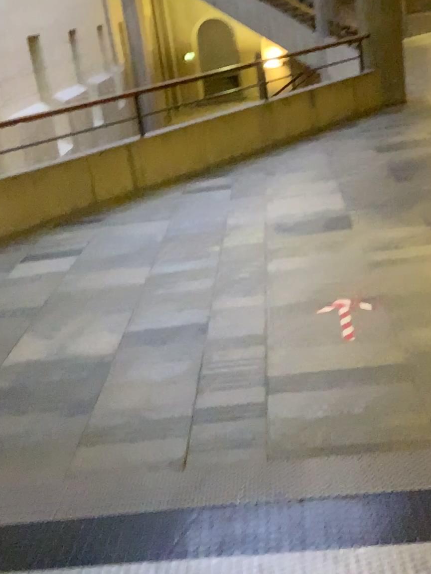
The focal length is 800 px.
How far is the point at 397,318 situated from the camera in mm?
3908

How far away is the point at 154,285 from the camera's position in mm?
4811

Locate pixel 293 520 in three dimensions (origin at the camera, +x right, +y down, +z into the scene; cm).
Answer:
(24, 72, 251)

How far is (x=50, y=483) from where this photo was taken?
114 inches

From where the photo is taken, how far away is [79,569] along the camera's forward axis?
2387mm

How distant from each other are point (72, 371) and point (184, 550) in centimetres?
161

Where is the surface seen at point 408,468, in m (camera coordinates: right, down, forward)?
(0.65, 0.60, 2.70)

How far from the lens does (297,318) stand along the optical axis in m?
4.05

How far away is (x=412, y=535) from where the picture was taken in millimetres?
2350

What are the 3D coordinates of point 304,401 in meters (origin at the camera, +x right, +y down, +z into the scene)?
(0.36, 0.46, 3.27)

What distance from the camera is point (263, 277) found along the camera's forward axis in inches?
183

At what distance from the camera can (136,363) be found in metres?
3.85

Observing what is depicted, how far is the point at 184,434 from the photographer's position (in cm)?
315
